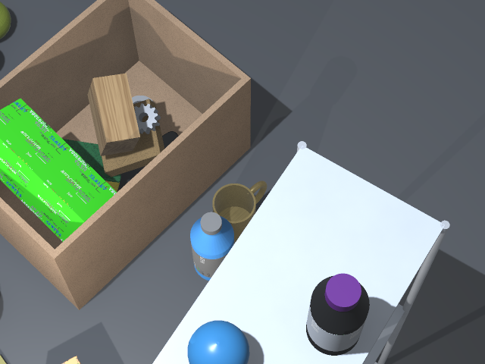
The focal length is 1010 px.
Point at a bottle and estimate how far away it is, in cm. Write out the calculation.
Position in the image: (336, 314)
Edges: (310, 305), (364, 323)
Apparent size = sqrt((364 - 310)**2 + (323 - 305)**2) = 57 px
Actual size ~ 4.9 cm
Depth = focal length * actual size / apparent size = 1010 * 4.9 / 57 = 86.8 cm
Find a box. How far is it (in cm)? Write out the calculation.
Position in the image: (48, 171)
Edges: (15, 194), (66, 143)
Apparent size = sqrt((66 - 15)**2 + (194 - 143)**2) = 72 px
Actual size ~ 10.0 cm
Depth = focal length * actual size / apparent size = 1010 * 10.0 / 72 = 140.3 cm
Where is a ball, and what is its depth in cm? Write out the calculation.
Position in the image: (218, 344)
Edges: (189, 342), (247, 342)
Apparent size = 247 - 189 = 58 px
Actual size ~ 5.2 cm
Depth = focal length * actual size / apparent size = 1010 * 5.2 / 58 = 90.6 cm
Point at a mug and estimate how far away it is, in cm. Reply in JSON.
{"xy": [238, 204], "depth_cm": 159.6}
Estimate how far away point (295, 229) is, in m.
1.001
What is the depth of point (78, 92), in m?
1.633
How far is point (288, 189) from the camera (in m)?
1.019
